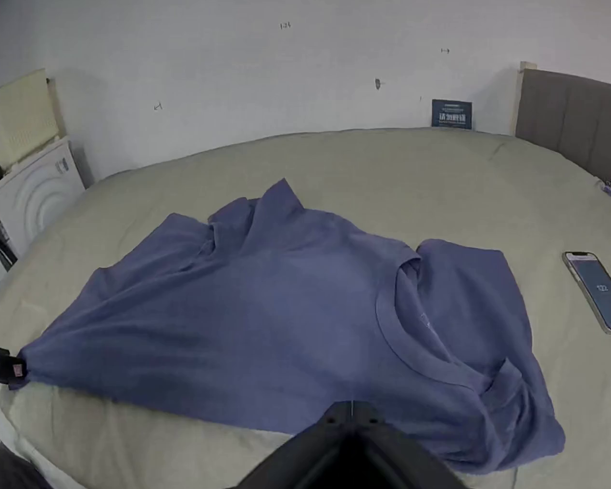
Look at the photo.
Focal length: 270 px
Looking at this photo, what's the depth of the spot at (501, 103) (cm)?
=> Close to 87.8 centimeters.
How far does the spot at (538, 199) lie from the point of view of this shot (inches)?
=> 15.4 inches.
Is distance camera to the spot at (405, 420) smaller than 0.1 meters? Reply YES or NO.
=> NO.
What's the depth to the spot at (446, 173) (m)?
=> The spot at (446, 173) sits about 0.521 meters away.
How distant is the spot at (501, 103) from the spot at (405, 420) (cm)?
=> Roughly 128.7 centimeters in a straight line.
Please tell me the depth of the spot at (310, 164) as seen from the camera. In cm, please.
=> Close to 66.9 centimeters.
